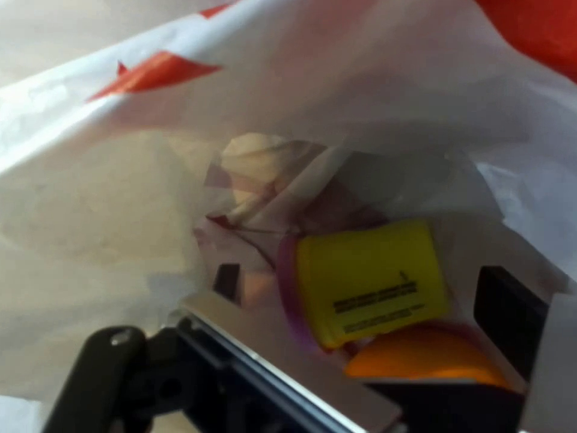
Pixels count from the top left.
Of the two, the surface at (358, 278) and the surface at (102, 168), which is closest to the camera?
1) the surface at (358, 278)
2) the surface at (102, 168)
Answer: 2) the surface at (102, 168)
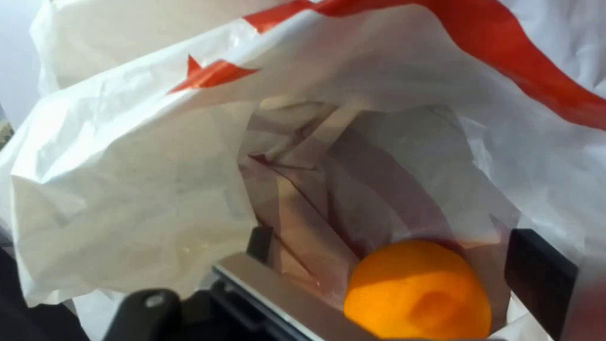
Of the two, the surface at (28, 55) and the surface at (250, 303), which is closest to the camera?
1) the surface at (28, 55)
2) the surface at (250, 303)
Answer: 2) the surface at (250, 303)
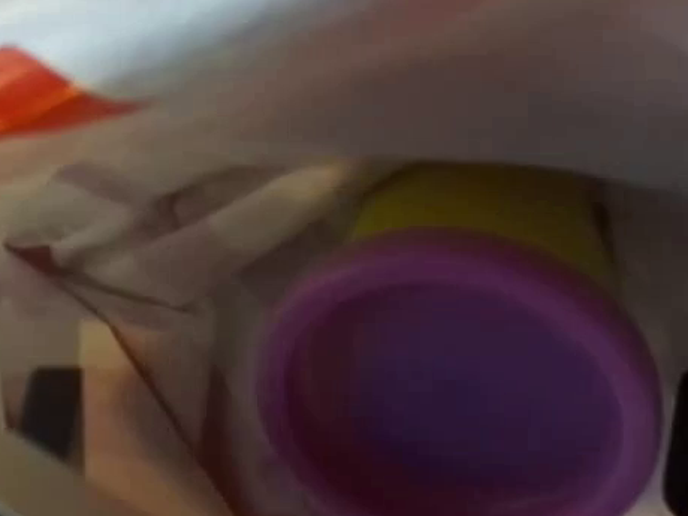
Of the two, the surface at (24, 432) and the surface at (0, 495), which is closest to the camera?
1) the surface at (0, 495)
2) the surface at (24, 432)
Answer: 1) the surface at (0, 495)
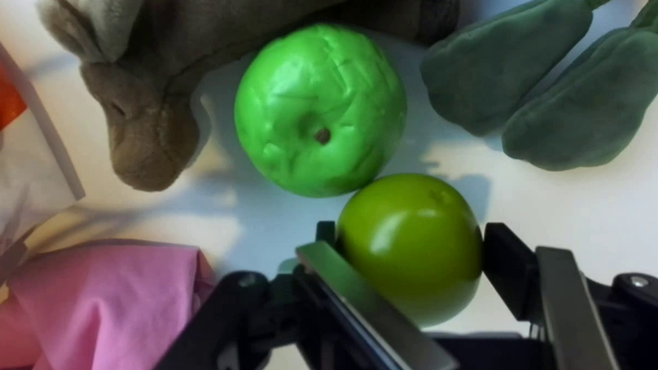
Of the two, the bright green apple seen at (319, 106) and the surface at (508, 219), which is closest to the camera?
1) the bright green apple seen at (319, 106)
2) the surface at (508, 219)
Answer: 1) the bright green apple seen at (319, 106)
